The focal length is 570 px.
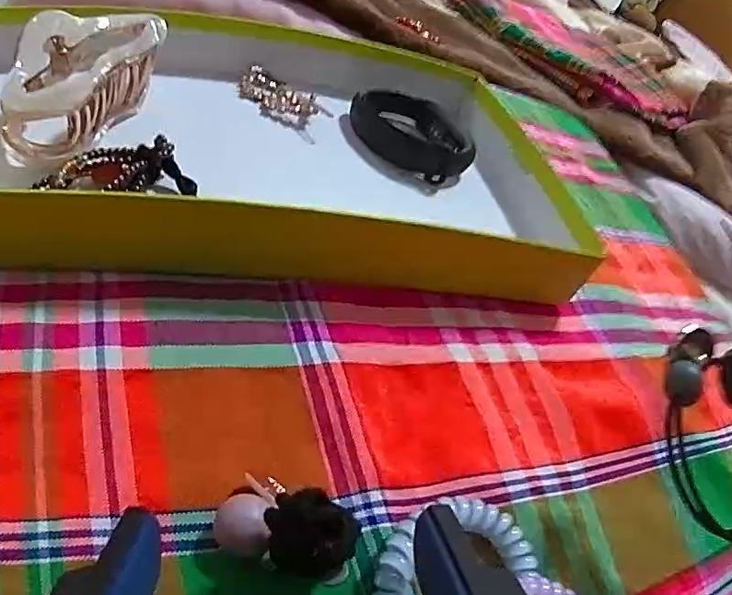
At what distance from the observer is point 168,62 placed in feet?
0.84

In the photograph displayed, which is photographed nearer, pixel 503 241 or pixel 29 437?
pixel 29 437

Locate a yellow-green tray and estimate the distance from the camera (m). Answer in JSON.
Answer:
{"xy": [202, 241], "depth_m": 0.164}

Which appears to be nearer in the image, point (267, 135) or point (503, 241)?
point (503, 241)

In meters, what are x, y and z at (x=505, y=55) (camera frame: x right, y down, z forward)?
(0.171, -0.287, 0.615)

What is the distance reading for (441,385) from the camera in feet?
0.60

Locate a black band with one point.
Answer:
[413, 135]

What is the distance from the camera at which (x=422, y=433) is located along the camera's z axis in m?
0.17

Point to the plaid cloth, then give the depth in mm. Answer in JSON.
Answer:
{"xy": [17, 439], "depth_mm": 118}

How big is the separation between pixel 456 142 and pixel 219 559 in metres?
0.22

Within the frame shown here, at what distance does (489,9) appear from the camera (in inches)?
27.85

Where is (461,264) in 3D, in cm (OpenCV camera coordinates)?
(3.5, -1.2, 20.4)

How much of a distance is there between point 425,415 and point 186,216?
0.09m

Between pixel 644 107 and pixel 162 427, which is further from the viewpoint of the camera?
pixel 644 107

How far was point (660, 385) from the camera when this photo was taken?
0.769ft

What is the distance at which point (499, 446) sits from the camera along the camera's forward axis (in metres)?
0.17

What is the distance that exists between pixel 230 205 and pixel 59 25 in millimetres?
124

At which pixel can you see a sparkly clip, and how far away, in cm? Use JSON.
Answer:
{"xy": [280, 94], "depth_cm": 26.8}

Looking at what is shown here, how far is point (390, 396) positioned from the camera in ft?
0.56

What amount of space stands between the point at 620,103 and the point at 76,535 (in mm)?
768

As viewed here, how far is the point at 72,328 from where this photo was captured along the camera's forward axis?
14.6cm

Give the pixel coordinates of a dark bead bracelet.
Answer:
(119, 172)

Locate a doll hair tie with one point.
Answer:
(294, 531)
